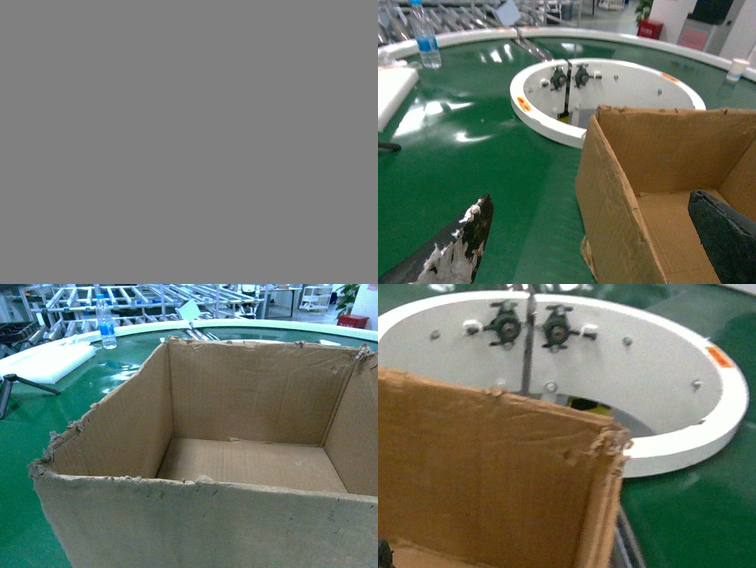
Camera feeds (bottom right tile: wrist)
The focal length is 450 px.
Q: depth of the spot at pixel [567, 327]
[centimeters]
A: 97.7
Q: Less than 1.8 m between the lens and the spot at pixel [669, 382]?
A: Yes
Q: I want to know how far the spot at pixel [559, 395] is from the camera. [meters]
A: 1.067
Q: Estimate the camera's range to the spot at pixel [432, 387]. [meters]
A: 0.319
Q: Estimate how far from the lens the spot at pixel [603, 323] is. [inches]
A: 38.7
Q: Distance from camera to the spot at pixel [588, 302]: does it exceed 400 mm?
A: Yes
